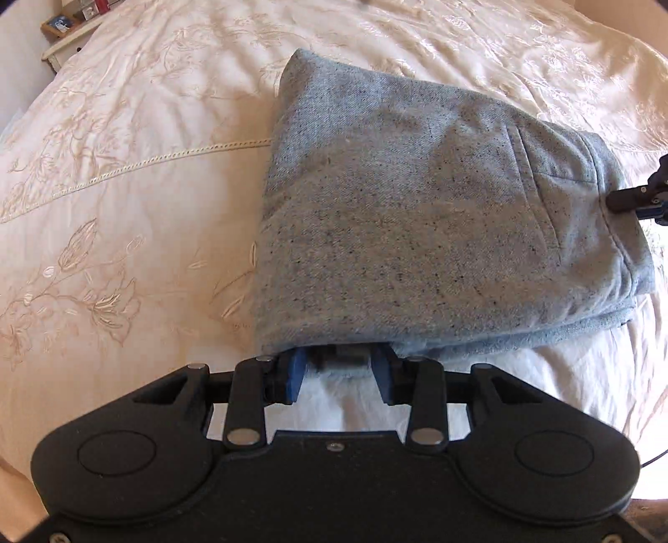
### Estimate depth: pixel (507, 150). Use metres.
0.168 metres

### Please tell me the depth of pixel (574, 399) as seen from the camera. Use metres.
0.159 metres

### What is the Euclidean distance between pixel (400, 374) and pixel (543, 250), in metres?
0.111 metres

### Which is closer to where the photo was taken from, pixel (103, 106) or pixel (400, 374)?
pixel (400, 374)

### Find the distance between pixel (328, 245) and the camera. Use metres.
0.134 metres

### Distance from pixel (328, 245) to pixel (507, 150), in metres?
0.132 metres

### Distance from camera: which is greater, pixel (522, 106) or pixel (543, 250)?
pixel (522, 106)

